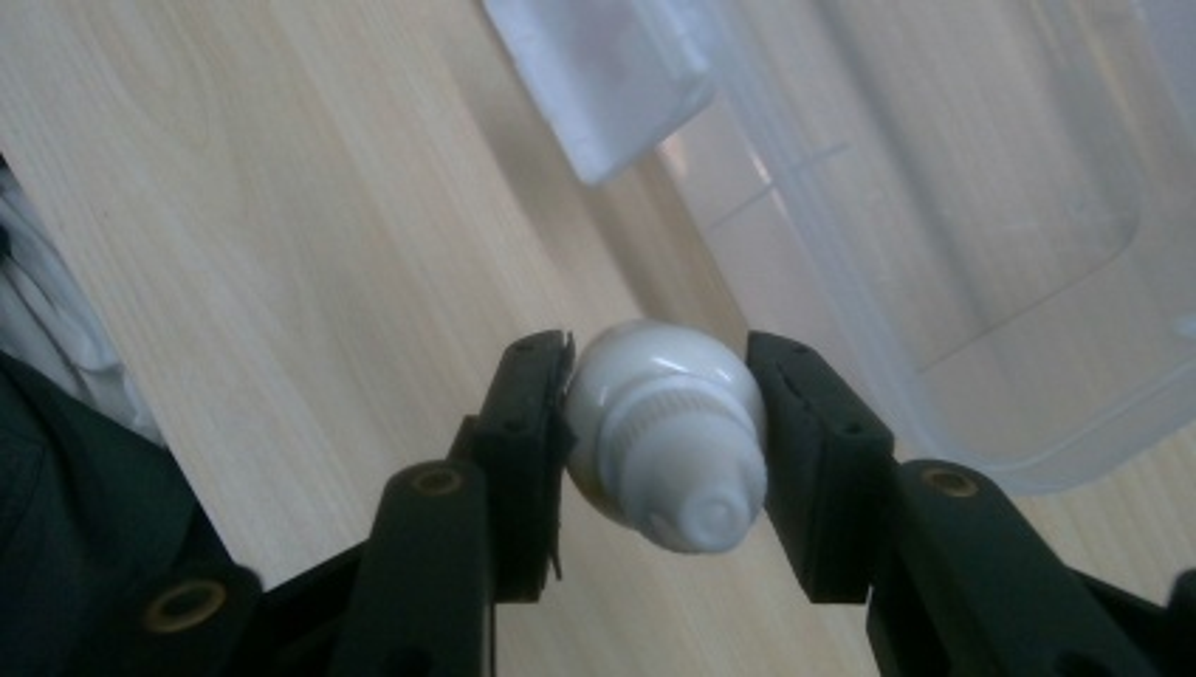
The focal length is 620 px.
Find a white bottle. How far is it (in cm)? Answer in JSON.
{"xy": [661, 401], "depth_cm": 8.0}
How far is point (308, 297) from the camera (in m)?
0.23
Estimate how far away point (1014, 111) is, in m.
0.25
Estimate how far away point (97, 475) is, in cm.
29.3
